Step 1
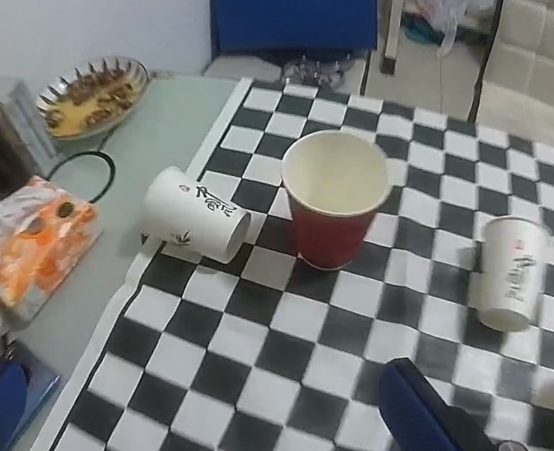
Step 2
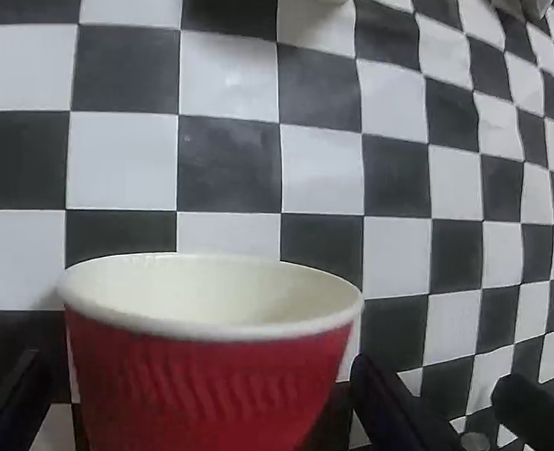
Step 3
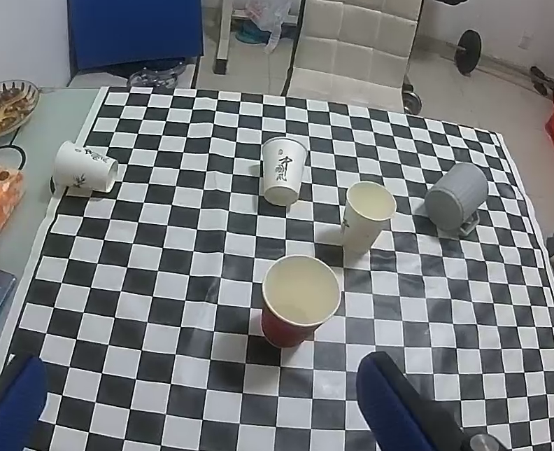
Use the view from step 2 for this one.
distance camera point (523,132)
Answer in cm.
27.3 cm

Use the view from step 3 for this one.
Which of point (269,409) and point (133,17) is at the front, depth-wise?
Point (269,409)

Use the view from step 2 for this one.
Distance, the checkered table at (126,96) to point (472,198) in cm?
20.3 cm

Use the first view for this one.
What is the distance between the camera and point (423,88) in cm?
170.3 cm

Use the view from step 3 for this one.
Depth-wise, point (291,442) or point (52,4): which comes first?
Point (291,442)

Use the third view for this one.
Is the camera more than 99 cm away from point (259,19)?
Yep

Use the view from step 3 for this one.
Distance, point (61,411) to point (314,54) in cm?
132.0 cm

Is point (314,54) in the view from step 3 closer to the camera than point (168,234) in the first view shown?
Nope

